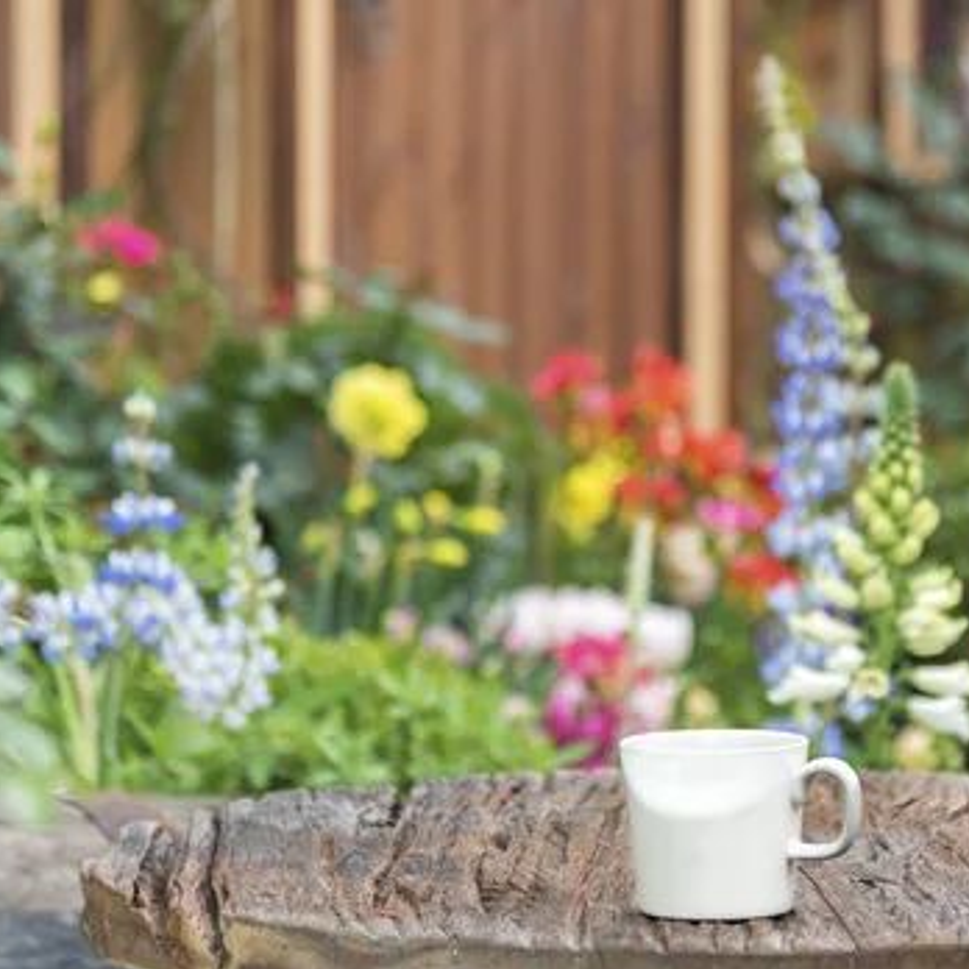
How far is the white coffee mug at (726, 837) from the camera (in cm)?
267.6
